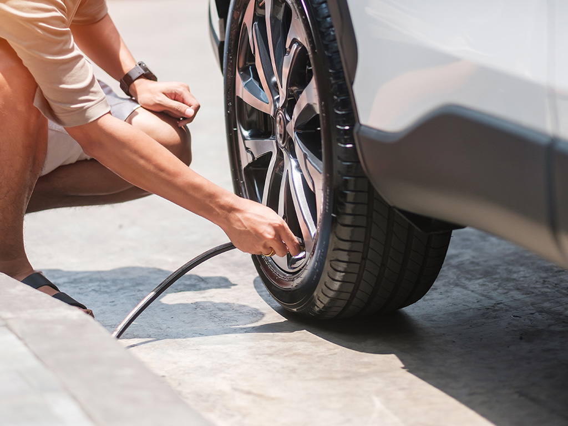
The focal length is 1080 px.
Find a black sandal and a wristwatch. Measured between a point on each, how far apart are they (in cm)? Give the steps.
Black sandal: at (60, 296), depth ≈ 179.5 cm
Wristwatch: at (136, 75), depth ≈ 205.9 cm
Offset across the image ≈ 41.0 cm
Depth offset = 205.9 - 179.5 = 26.4 cm
Total distance = √(offset across the image² + depth offset²) = √(41.0² + 26.4²) = 48.8 cm
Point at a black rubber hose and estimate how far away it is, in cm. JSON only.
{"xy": [168, 284], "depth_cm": 185.1}
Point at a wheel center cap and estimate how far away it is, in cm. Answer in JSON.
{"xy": [280, 127], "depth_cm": 177.9}
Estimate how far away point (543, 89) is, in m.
1.32
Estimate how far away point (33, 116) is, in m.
1.79
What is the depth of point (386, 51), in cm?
149.6
